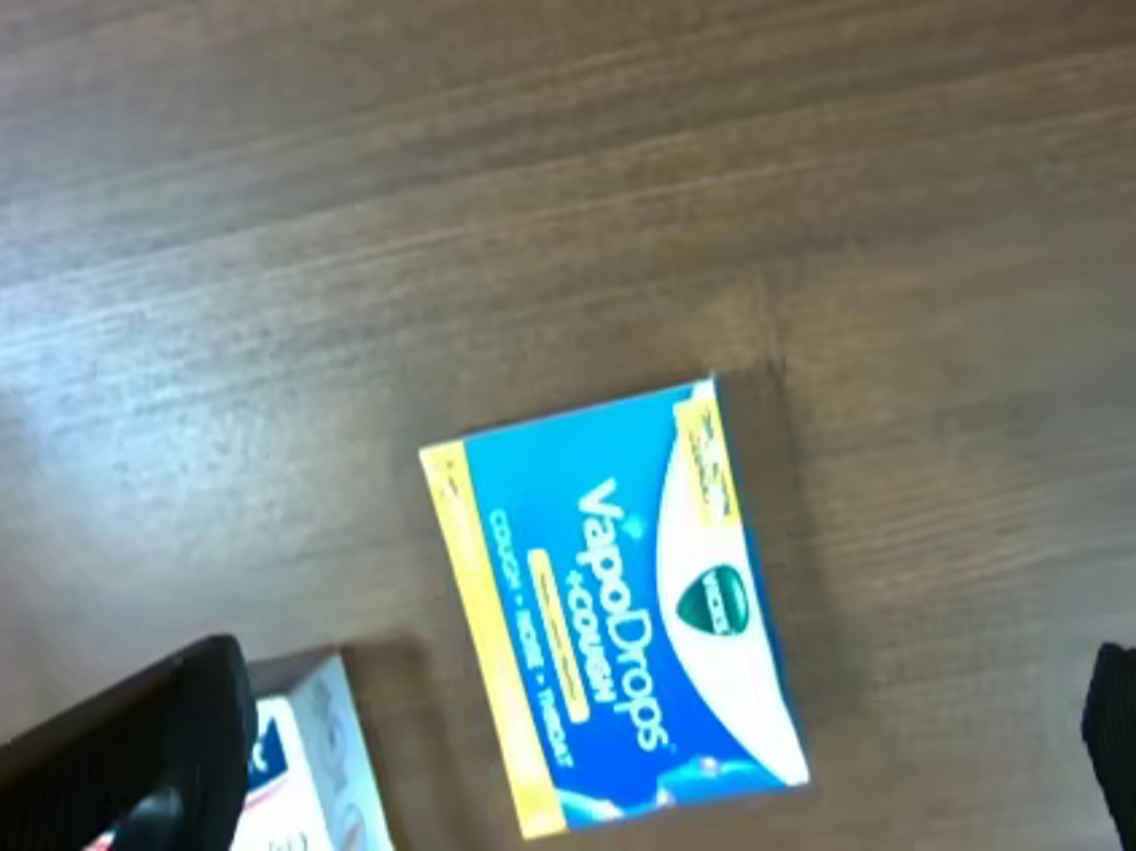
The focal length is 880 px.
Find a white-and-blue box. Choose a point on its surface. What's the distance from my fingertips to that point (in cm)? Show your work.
Where the fingertips would meet: at (690, 683), depth ≈ 9.5 cm
White-and-blue box: at (588, 510), depth ≈ 22.7 cm
Ahead = object depth − fingertip depth = 22.7 − 9.5 = 13.2 cm
Right of the fingertips ≈ -2.7 cm
Down from the fingertips ≈ 0.3 cm
Total distance = √(ahead² + right² + down²) = √(13.2² + (-2.7)² + 0.3²) = 13.5 cm
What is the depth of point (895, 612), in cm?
25.8
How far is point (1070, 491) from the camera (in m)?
0.255
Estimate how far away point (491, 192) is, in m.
0.252
